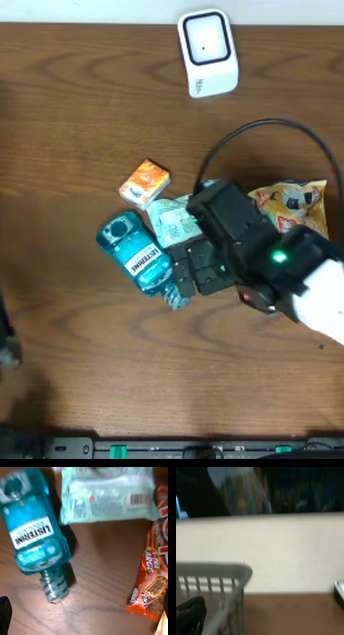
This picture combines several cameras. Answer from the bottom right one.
Prompt: Left or right: where is the grey plastic lattice basket near (196, 579) relative to the jaws?
Response: Left

Prompt: How far must I push the gripper forward so the fingertips line up with the grey plastic lattice basket near (196, 579)?
Response: 26.2 centimetres

